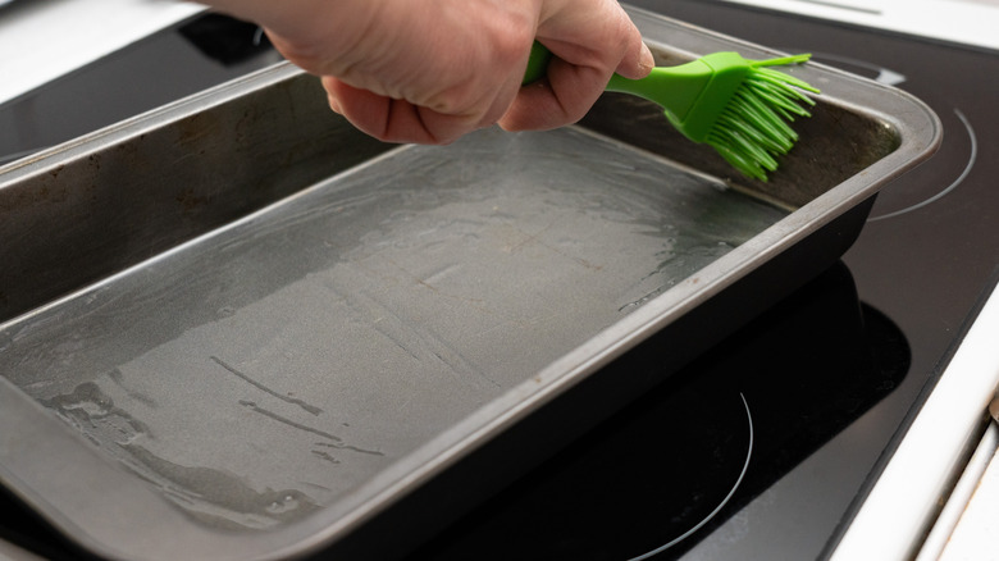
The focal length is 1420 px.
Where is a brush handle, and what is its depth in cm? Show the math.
Position in the image: (647, 87)
Edge pixels: (529, 67), (703, 87)
Size in the image = √((703 - 529)² + (87 - 67)²) = 175 px
Real size ≈ 6.1 cm
Distance from the camera = focal length × real size / size in the image = 1420 × 6.1 / 175 = 49.5 cm
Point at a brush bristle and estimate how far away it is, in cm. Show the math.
Position in the image: (761, 119)
Edge pixels: (735, 167), (793, 58)
Size in the image = √((793 - 735)² + (167 - 58)²) = 123 px
Real size ≈ 4.4 cm
Distance from the camera = focal length × real size / size in the image = 1420 × 4.4 / 123 = 50.8 cm
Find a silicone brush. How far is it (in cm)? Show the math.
Position in the image: (721, 103)
Edge pixels: (529, 59), (808, 115)
Size in the image = √((808 - 529)² + (115 - 59)²) = 285 px
Real size ≈ 10.1 cm
Distance from the camera = focal length × real size / size in the image = 1420 × 10.1 / 285 = 50.3 cm
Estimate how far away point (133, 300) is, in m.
0.483
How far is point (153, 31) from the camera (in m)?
0.605
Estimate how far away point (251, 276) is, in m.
0.495
